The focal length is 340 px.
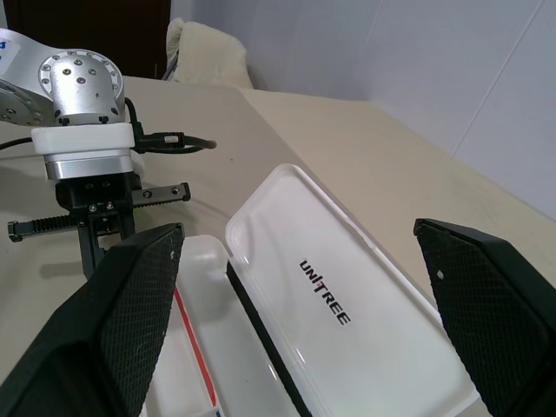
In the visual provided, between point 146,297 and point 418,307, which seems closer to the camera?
point 146,297

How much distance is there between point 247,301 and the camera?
0.257 meters

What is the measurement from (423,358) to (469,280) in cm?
14.1

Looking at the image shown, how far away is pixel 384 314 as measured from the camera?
0.209 metres

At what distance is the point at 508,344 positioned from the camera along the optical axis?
0.208 feet

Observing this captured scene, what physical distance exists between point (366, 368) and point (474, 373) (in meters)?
0.148

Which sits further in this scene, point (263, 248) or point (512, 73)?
point (512, 73)

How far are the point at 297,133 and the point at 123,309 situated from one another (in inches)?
21.33

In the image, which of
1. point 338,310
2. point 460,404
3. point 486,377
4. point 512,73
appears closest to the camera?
point 486,377

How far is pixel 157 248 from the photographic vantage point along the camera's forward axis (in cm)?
8.2

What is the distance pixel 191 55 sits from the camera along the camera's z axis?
3.316ft

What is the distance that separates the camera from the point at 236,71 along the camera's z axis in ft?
3.359

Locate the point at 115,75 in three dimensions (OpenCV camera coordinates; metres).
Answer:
(-0.125, -0.103, 0.266)

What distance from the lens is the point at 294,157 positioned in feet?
1.670

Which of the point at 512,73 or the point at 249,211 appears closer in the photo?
the point at 249,211

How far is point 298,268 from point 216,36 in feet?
3.136

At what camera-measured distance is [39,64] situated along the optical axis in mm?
236

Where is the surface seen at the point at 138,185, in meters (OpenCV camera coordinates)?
(-0.098, -0.015, 0.247)

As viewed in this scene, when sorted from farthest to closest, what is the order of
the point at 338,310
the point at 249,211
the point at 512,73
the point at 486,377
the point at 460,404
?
the point at 512,73, the point at 249,211, the point at 338,310, the point at 460,404, the point at 486,377

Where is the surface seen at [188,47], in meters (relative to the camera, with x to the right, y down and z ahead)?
(-0.252, -0.472, 1.008)

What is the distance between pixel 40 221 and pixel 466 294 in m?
0.255

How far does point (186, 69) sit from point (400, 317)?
100.4 centimetres

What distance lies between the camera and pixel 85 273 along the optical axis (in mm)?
222
